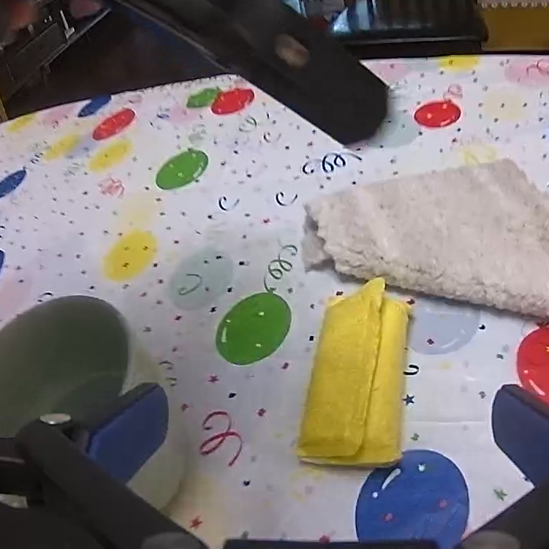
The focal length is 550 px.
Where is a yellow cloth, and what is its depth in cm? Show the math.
Location: (354, 390)
Opposite edges: (312, 369), (402, 374)
Span in the image = sqrt((402 - 312)**2 + (374 - 369)**2) = 90 px
Real span ~ 4.0 cm
Distance from the camera = focal length * real span / span in the image = 550 * 4.0 / 90 = 24.4 cm
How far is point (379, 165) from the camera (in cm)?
36.9
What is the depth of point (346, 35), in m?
1.366
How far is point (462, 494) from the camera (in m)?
0.202
